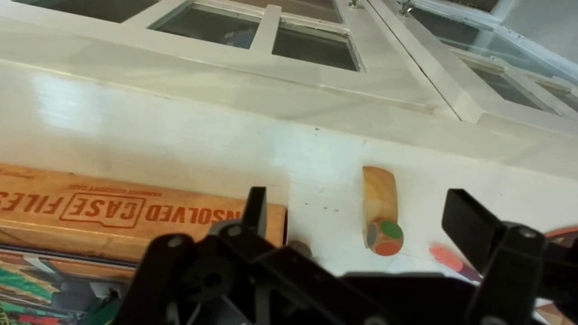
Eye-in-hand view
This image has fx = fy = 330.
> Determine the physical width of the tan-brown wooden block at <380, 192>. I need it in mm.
Maybe 24 millimeters.
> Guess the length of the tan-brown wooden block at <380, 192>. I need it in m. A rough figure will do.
0.06 meters, roughly.
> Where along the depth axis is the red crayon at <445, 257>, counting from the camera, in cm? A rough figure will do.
The camera is 29 centimeters from the red crayon at <445, 257>.
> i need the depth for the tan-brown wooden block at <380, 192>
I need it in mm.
233 millimeters, roughly.
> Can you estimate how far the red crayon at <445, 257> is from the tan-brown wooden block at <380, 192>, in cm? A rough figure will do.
Around 11 centimeters.
